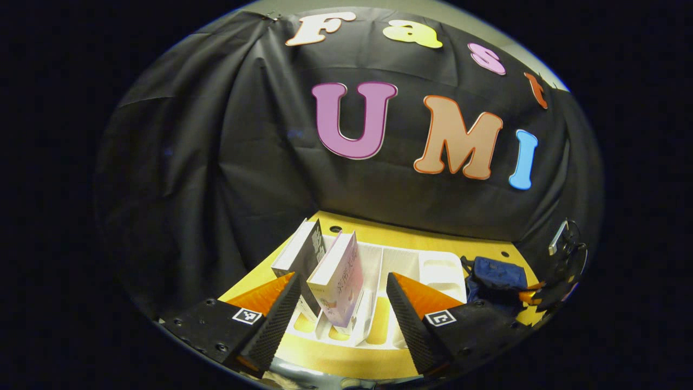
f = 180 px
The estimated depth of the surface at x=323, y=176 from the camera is 69.9cm.
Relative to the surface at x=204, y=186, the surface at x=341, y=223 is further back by 33.0cm.
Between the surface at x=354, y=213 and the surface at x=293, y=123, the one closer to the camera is the surface at x=293, y=123.
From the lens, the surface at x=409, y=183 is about 60.6cm away.
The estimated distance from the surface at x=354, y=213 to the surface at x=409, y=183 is 30.6cm.
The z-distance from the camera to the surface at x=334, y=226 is 74.8cm.
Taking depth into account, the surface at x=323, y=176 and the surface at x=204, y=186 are 47.2cm apart.
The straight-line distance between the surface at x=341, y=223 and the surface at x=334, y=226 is 4.5cm.
